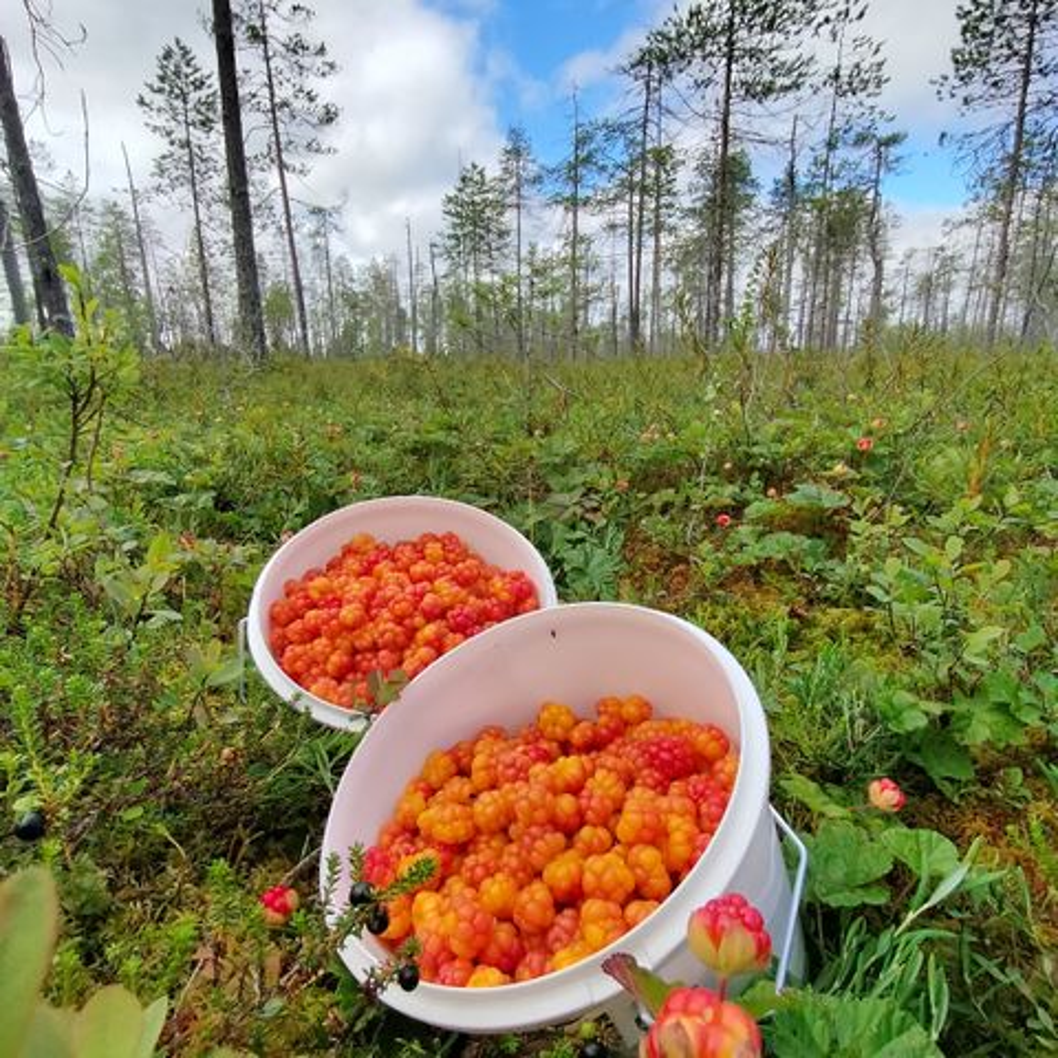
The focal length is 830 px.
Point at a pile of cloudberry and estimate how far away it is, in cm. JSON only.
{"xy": [549, 836], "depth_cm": 45.6}
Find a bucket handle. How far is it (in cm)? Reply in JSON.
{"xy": [792, 898], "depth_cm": 41.4}
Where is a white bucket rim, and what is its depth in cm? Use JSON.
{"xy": [633, 942], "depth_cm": 34.8}
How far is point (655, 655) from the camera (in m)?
0.545
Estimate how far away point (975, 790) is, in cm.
52.8
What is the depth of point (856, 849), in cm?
45.7
